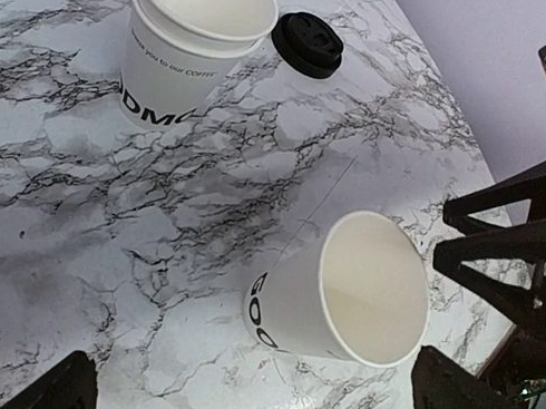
1. Looking at the gripper, is the black lid off to its left or its right?
right
2. What is the full left/right, up/down, forward/back move of the jaws toward the top cup at (206, 15)? No need to be exact. Write numbers in words.
thirty-one millimetres left, eighty-nine millimetres up, two hundred millimetres forward
3. Distance from the jaw tips to the black lid along the approach axis? No need to be exact. Write numbers in words.
three hundred fifty millimetres
4. For the hand to aim right at the black lid, up or down according to its camera?
up
